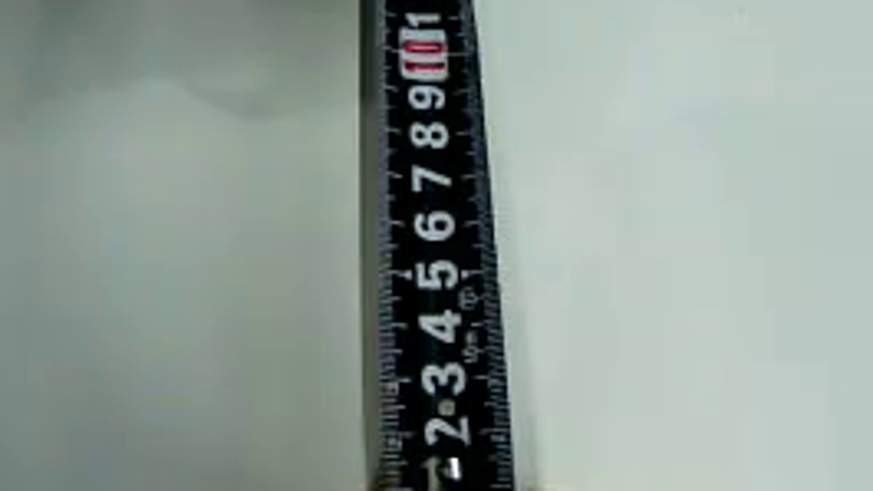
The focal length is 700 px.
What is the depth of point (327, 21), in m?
0.168
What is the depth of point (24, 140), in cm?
15.9
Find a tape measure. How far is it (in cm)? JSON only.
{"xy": [446, 446], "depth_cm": 11.6}
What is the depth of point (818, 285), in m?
0.138
